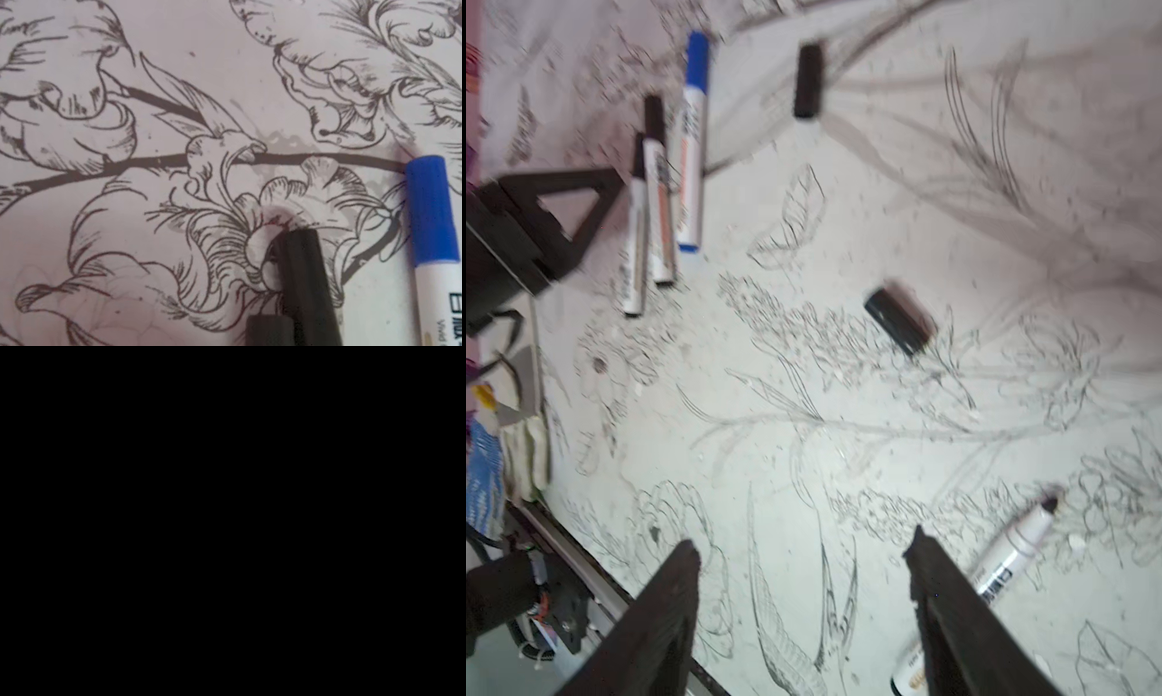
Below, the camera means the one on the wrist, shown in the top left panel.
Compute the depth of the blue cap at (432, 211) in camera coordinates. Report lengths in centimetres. I'd say 13.8 cm.
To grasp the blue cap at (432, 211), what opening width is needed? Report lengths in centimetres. Roughly 1.4 cm.
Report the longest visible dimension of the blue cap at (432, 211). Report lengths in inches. Looks like 1.4 in.
